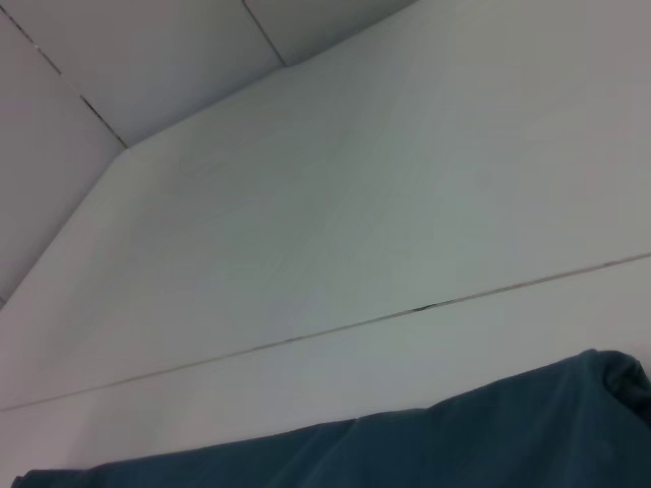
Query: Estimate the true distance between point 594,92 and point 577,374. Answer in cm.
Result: 27
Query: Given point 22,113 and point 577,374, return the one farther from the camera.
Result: point 22,113
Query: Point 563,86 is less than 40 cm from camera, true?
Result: No.
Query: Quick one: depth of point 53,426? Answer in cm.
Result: 58
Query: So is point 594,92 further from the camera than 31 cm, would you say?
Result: Yes.
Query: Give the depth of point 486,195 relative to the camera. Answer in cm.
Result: 46
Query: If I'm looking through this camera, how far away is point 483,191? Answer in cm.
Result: 46
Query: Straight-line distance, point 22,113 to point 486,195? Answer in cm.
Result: 88
